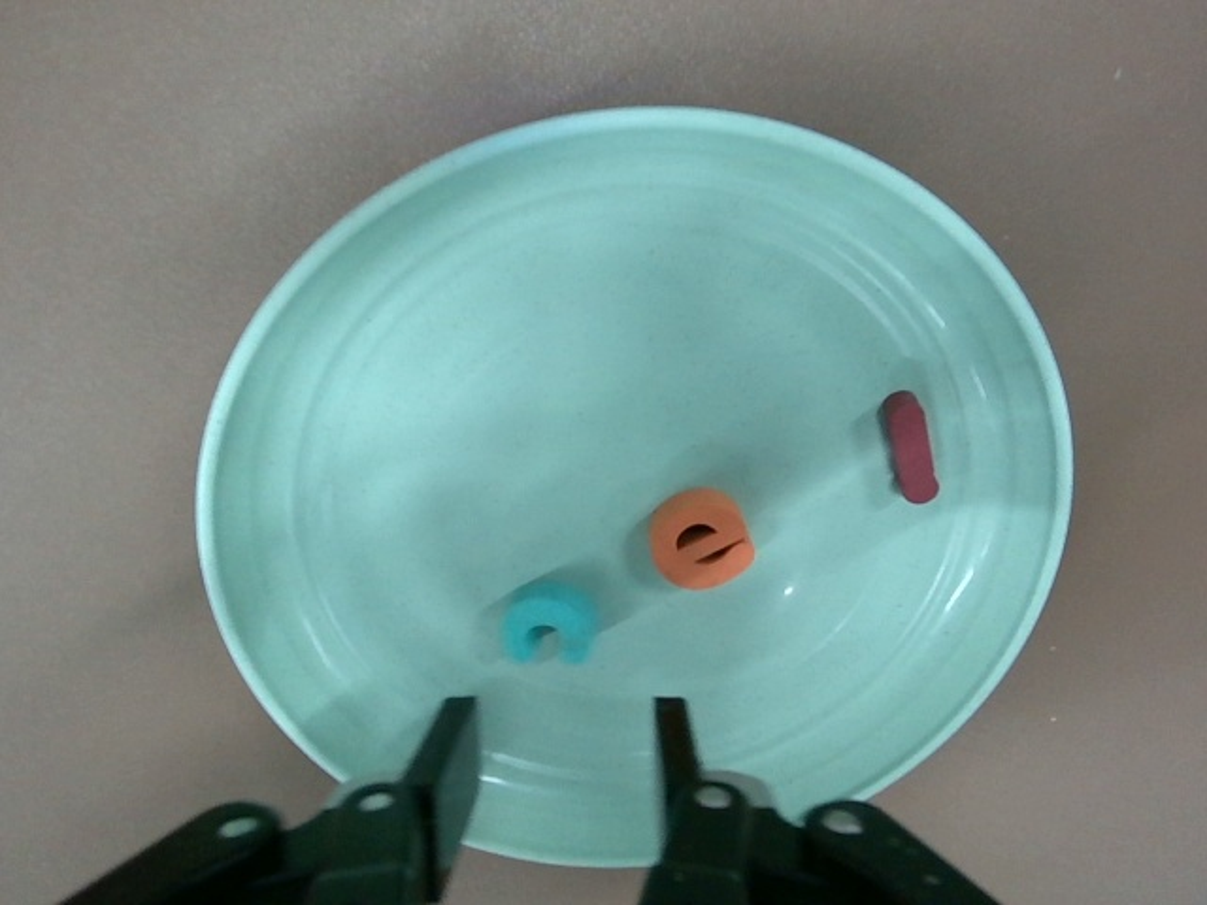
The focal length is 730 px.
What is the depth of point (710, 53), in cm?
14.8
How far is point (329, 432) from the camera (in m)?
0.161
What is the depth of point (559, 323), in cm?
16.0
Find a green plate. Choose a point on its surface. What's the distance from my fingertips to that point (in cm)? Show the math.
Where the fingertips would meet: pixel (563, 737), depth ~ 16.4 cm
Green plate: pixel (378, 283), depth ~ 14.5 cm
Forward = object depth - fingertip depth = 14.5 - 16.4 = -1.9 cm
Right of the fingertips ~ -3.6 cm
Down from the fingertips ~ -9.7 cm
Distance = sqrt(forward**2 + right**2 + down**2) = sqrt((-1.9)**2 + (-3.6)**2 + (-9.7)**2) = 10.5 cm
